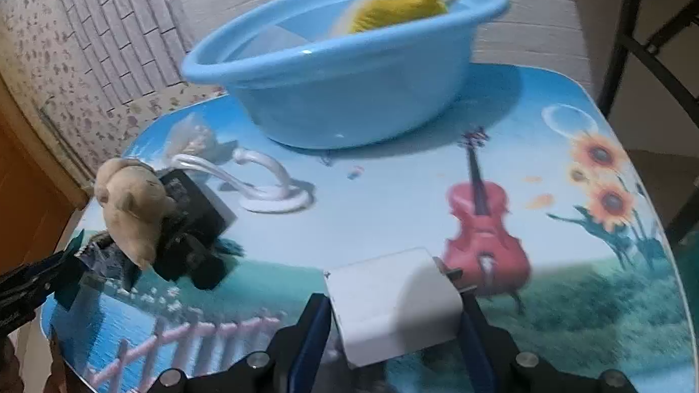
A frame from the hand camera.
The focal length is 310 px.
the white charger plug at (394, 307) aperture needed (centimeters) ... 4.4
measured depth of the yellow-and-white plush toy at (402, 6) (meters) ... 0.119
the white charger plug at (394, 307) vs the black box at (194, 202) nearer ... white charger plug
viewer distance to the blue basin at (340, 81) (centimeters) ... 15.2
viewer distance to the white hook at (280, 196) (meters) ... 0.190
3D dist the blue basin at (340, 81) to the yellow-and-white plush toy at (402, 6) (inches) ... 2.1
